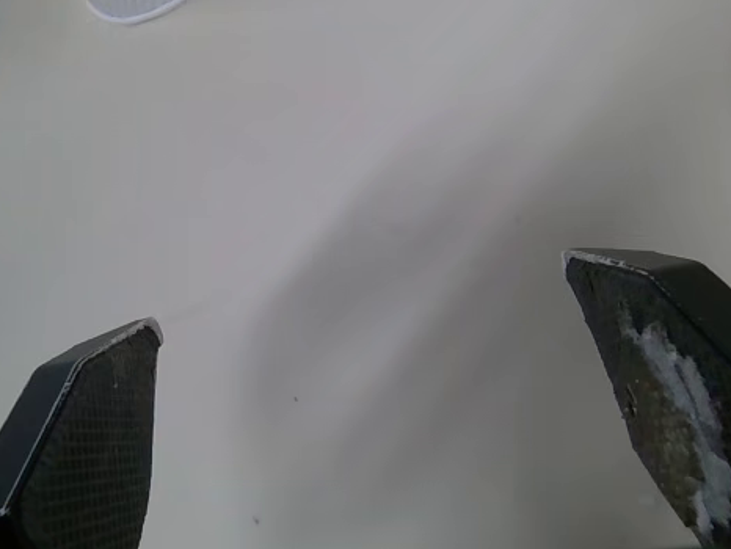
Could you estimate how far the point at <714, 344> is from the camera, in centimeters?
Approximately 6.9 cm.
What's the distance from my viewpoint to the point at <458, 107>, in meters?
I'd estimate 0.196 m.
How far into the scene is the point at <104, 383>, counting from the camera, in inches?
About 3.1 in.
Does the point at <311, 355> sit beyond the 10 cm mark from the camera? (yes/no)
Yes
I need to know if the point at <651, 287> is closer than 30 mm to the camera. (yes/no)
No
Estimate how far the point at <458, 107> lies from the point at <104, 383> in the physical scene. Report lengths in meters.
Around 0.149 m, point to point.
